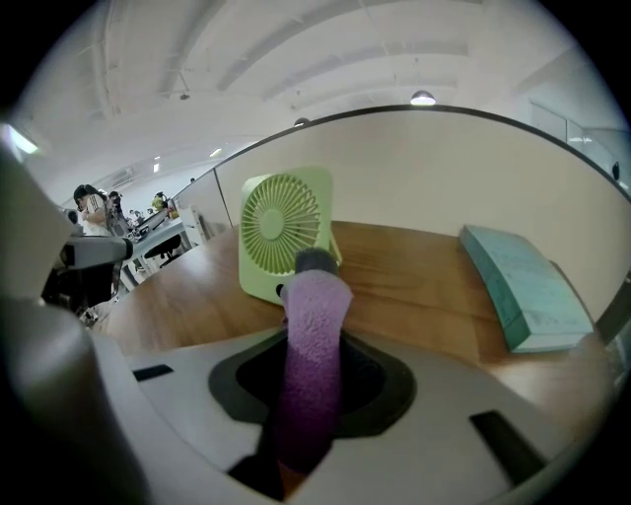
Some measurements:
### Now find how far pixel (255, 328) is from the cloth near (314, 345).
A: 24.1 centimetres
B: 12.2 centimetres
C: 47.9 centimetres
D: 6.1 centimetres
B

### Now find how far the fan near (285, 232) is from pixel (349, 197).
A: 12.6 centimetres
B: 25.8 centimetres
B

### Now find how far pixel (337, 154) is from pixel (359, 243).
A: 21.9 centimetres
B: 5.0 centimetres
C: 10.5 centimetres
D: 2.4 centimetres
A

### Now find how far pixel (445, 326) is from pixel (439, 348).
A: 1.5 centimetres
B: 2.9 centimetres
B

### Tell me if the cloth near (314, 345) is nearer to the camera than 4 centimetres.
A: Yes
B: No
B

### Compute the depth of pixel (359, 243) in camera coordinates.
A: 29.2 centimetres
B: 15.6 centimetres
A

